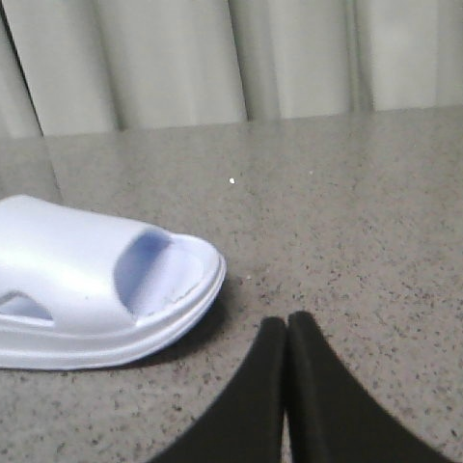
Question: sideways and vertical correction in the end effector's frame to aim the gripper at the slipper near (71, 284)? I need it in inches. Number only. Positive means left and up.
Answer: [3.9, -1.3]

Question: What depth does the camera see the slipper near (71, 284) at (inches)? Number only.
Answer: 8.6

